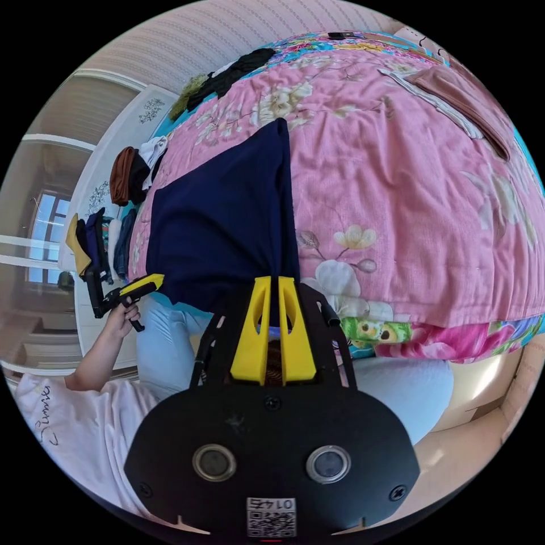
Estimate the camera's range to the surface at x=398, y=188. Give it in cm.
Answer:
About 10.7 cm
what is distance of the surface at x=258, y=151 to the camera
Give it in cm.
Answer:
About 17.2 cm
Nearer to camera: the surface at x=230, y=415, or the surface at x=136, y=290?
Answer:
The surface at x=230, y=415
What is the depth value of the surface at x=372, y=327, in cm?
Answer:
About 13.8 cm
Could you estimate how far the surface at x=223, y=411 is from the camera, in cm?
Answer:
About 4.1 cm
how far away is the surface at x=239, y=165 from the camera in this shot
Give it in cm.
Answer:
About 18.8 cm
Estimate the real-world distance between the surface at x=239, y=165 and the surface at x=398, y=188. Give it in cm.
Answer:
About 19.7 cm
